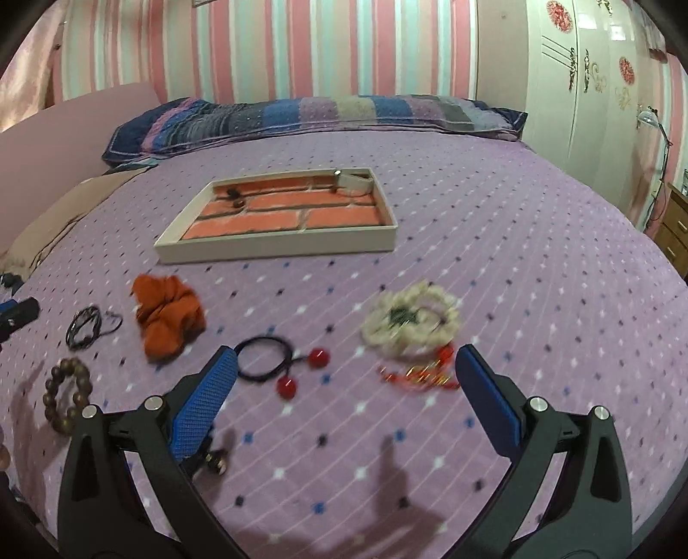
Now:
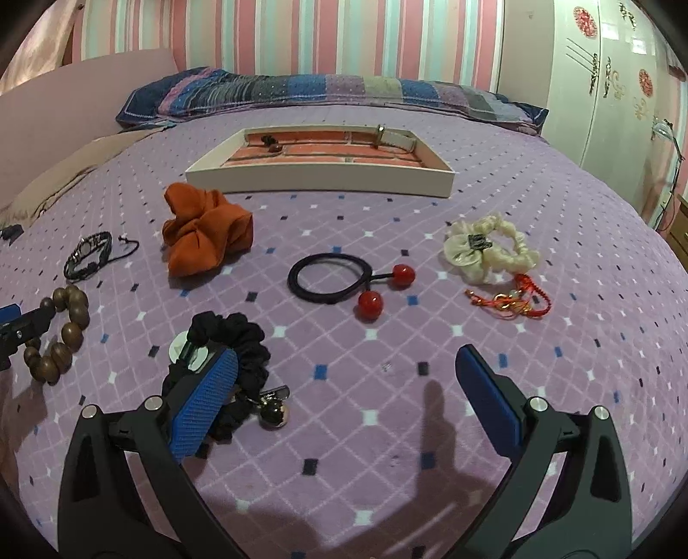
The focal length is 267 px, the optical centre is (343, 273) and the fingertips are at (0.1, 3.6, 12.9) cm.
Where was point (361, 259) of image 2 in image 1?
[288, 340]
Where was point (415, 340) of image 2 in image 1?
[321, 416]
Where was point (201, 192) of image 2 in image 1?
[162, 282]
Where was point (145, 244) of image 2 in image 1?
[127, 319]
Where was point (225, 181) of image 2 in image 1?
[188, 254]
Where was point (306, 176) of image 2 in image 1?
[257, 246]
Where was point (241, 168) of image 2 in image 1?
[200, 243]
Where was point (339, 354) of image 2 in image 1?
[262, 424]
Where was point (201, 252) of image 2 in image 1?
[165, 339]
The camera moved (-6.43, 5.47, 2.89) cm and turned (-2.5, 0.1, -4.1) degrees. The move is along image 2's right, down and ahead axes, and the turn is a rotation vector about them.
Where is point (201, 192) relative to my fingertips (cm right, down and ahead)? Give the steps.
Match in image 1: (162, 282)
Lens distortion: too large to triangulate
Depth by eye ≈ 19.5 cm
Right of the camera ≈ -12.0 cm
Down from the camera ≈ -6.8 cm
Offset = (right, down, depth) − fingertips = (-12.0, -6.8, 19.5) − (0.1, 3.6, 12.9) = (-12.1, -10.4, 6.6) cm
Between the fingers? no
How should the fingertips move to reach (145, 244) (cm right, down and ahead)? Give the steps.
Match in image 1: (127, 319)
Lens distortion: too large to triangulate
Depth by eye ≈ 20.8 cm
Right of the camera ≈ -19.5 cm
Down from the camera ≈ -2.9 cm
Offset = (right, down, depth) − fingertips = (-19.5, -2.9, 20.8) − (0.1, 3.6, 12.9) = (-19.6, -6.5, 7.9) cm
Between the fingers? no
